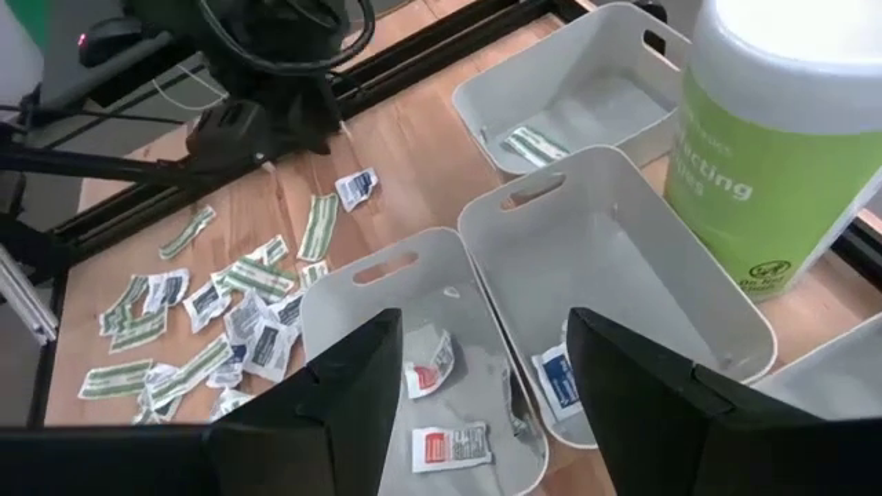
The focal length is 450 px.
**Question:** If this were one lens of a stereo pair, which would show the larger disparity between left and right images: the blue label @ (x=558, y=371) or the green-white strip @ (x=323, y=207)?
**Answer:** the blue label

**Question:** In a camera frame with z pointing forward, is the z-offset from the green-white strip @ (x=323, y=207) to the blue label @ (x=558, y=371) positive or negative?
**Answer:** negative

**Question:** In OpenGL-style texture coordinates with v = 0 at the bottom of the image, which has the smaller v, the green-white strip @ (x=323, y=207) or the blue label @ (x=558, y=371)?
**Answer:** the blue label

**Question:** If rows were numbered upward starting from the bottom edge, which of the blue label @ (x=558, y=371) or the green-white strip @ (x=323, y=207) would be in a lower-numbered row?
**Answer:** the blue label

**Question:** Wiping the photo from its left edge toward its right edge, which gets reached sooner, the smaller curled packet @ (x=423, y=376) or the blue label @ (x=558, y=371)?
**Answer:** the smaller curled packet

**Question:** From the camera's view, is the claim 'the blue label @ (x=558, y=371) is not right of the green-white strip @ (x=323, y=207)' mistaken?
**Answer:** yes

